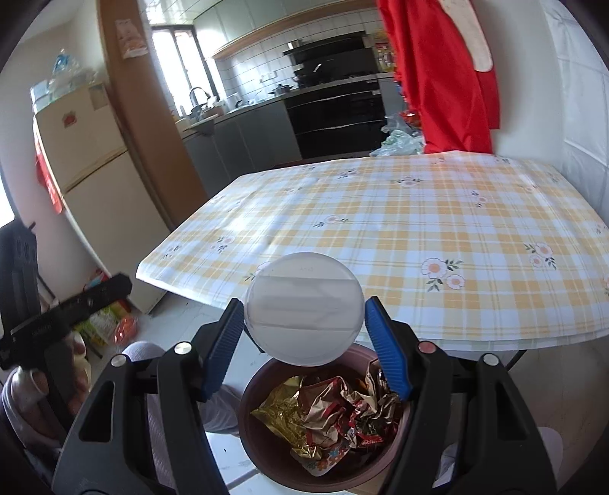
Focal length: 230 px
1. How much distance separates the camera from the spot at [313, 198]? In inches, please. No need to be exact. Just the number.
22
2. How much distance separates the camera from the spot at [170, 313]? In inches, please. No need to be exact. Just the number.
44
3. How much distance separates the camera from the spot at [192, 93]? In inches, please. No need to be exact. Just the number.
71
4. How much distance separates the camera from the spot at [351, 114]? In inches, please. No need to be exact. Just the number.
72
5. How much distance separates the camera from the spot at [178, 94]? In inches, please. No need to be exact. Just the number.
74
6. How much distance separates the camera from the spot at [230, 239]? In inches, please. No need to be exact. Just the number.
21
